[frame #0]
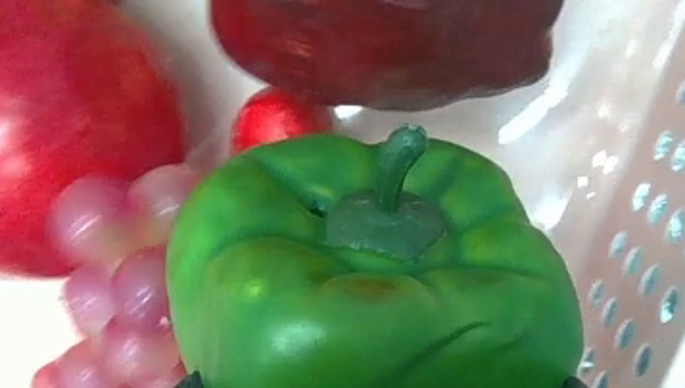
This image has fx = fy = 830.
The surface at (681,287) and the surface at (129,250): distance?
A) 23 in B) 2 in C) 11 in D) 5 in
D
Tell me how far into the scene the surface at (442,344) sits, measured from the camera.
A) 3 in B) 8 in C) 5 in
C
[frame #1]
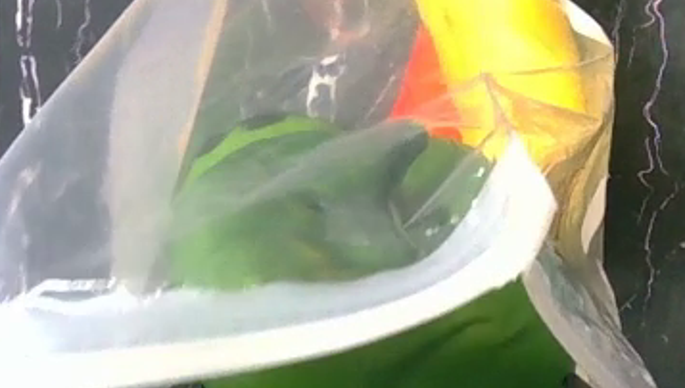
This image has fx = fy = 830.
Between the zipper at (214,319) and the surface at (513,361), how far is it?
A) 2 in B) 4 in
A
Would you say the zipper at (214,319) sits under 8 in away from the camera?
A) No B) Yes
B
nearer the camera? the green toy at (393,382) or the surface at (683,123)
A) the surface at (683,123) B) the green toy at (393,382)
B
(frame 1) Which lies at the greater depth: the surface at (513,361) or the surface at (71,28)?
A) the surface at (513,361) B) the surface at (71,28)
B
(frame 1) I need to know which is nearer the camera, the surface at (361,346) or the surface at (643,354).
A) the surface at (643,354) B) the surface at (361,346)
B
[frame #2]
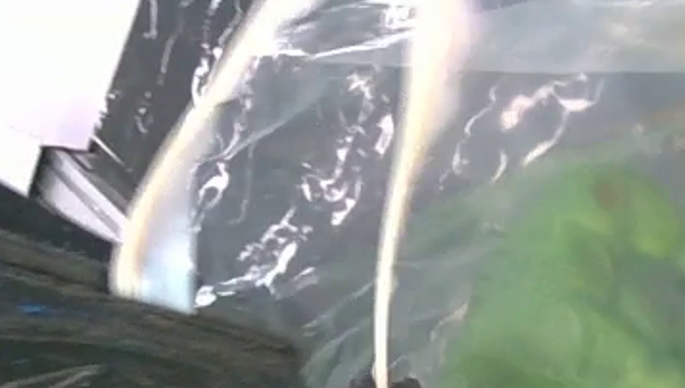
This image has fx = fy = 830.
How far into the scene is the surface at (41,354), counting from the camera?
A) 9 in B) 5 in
B
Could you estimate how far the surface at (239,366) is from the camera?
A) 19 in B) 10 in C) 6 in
C
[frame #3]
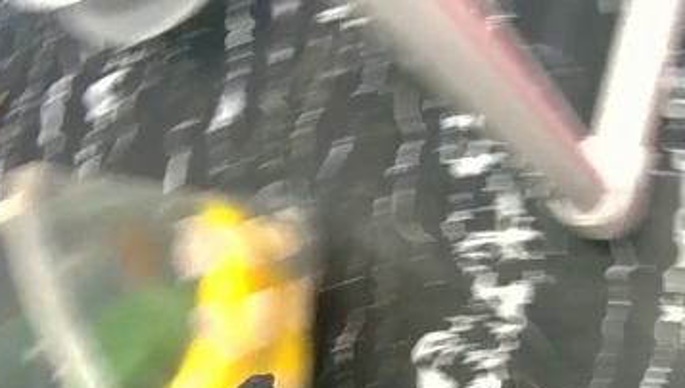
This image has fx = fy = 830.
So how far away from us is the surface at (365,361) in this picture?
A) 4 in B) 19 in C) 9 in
B
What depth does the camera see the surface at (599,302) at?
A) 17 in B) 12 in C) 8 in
A
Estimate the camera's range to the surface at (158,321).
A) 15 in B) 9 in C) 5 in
A
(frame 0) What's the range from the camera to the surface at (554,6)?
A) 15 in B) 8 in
B
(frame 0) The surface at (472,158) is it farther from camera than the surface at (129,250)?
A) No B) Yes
A
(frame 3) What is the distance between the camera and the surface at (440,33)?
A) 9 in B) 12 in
A
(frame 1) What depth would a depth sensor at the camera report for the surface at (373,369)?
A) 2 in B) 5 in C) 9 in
B
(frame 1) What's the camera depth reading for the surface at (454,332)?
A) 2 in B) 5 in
B
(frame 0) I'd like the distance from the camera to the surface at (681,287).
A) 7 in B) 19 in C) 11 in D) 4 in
A
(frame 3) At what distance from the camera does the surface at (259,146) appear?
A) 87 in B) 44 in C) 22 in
C
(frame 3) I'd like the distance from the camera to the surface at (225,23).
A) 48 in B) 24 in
B
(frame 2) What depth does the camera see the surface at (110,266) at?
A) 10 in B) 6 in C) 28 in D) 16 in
B
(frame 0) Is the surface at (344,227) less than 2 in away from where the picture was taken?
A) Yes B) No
B
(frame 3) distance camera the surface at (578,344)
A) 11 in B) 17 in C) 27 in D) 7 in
B
